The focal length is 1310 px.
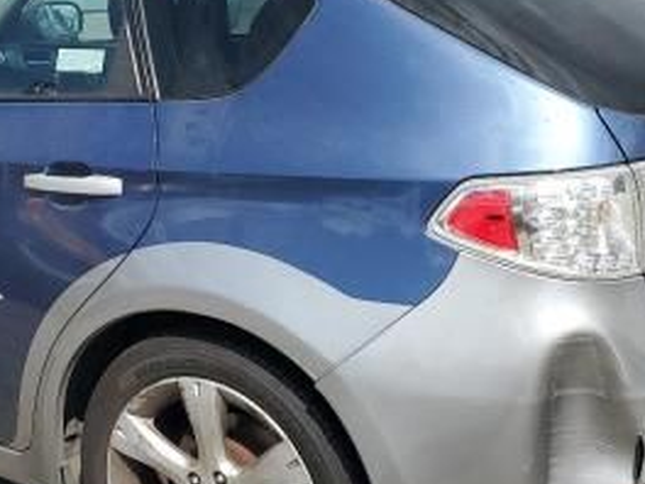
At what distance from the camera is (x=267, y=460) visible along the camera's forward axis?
261 centimetres

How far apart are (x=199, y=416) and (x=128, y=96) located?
2.27 ft

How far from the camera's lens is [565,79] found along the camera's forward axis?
2.51 metres

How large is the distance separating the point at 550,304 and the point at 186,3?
101 cm

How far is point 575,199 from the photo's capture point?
239 centimetres

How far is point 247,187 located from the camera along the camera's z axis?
2.54 m

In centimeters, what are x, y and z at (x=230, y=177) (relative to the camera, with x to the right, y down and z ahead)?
(-18, -13, 256)

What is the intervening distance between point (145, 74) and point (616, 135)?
3.16 ft

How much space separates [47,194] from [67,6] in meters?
0.51

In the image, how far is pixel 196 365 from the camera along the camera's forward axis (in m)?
2.63

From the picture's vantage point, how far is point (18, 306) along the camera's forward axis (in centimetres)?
285

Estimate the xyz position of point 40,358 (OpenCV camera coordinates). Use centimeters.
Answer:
(-62, 26, 285)

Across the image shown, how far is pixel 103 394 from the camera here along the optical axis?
281 centimetres

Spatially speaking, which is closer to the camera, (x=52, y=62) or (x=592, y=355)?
(x=592, y=355)

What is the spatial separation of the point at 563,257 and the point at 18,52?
1380 mm

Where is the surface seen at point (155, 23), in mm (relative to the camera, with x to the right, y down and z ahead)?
(-360, -472, 2786)

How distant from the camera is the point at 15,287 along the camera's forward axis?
2.84 m

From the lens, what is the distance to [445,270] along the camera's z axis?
2393 millimetres

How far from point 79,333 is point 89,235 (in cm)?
22
